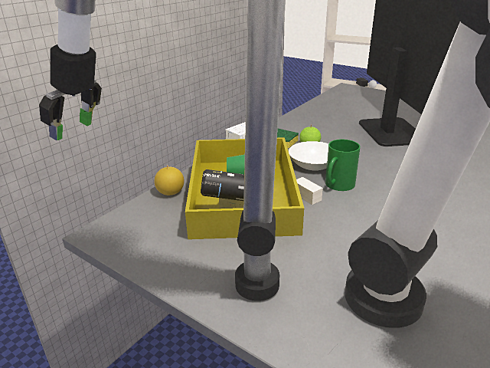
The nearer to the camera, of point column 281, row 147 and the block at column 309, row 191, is the block at column 309, row 191.
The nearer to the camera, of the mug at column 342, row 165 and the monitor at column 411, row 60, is the mug.
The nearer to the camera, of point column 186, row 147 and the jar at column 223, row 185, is the jar at column 223, row 185.
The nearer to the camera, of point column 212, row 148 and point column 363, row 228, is point column 363, row 228.
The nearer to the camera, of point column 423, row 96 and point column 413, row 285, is point column 413, row 285.
